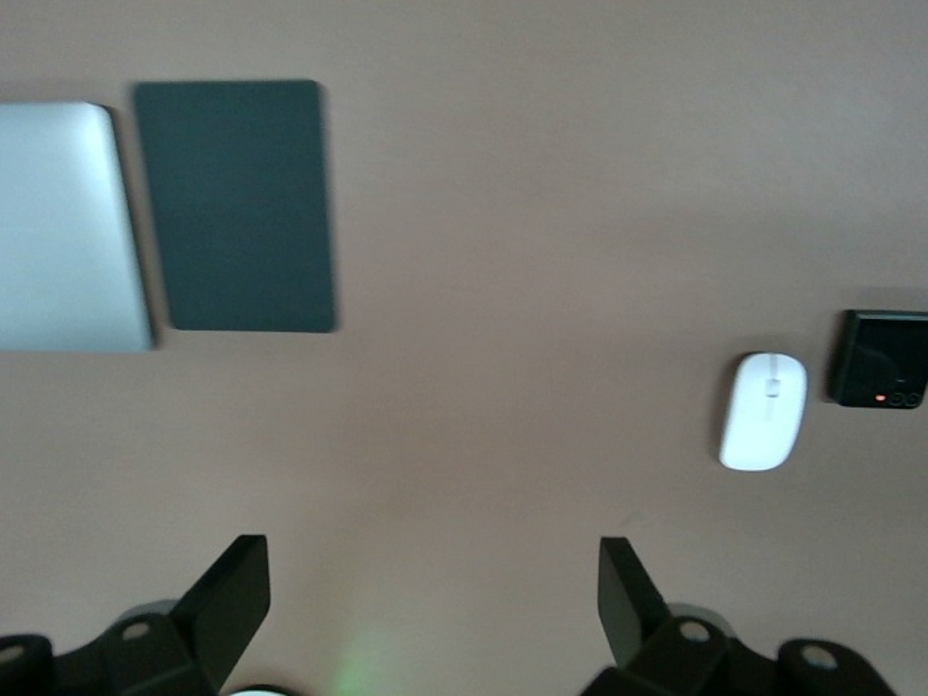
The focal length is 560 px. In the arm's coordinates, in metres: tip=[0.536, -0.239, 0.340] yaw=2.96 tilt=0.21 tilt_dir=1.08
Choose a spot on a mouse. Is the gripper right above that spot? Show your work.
Mouse: at (764, 411)
Going straight down, the gripper lands at: (480, 315)
Offset right in the image ~ 0.244 m
Offset up in the image ~ -0.080 m
Image right, in the arm's axes = (cos(yaw), sin(yaw)) = (cos(2.96), sin(2.96)) = (-0.984, 0.181)
Image up, in the arm's axes = (-sin(yaw), cos(yaw)) = (-0.181, -0.984)
Move = offset right * image right + offset up * image up = 0.244 * (-0.984, 0.181) + (-0.080) * (-0.181, -0.984) = (-0.226, 0.123) m
New position = tip + move = (0.536, -0.239) + (-0.226, 0.123) = (0.310, -0.116) m
Distance to move = sqrt((-0.226)**2 + 0.123**2) = 0.257 m
Lined up (within 0.02 m)? 0.257 >= 0.02, so no
